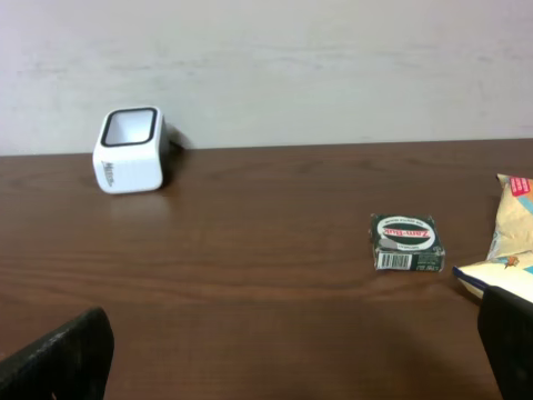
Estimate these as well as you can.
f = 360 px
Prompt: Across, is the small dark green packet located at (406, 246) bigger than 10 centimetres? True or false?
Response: False.

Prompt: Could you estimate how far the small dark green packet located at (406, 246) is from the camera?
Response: 342 millimetres.

